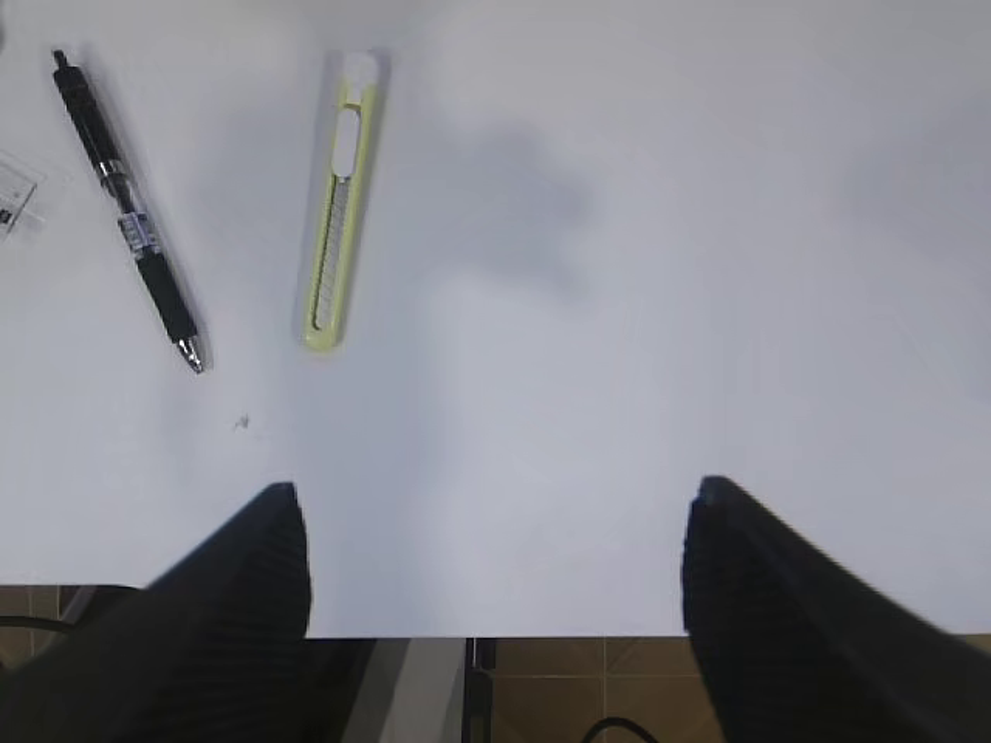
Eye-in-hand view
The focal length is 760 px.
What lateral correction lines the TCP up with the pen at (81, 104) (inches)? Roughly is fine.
7 in left.

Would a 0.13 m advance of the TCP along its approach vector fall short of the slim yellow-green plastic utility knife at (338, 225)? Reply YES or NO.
YES.

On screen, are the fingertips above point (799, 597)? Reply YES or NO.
YES.

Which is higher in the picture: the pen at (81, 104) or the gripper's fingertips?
The pen at (81, 104).

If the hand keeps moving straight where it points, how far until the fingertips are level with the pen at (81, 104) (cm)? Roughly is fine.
24 cm.

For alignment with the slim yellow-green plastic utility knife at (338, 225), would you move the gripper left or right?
Left.

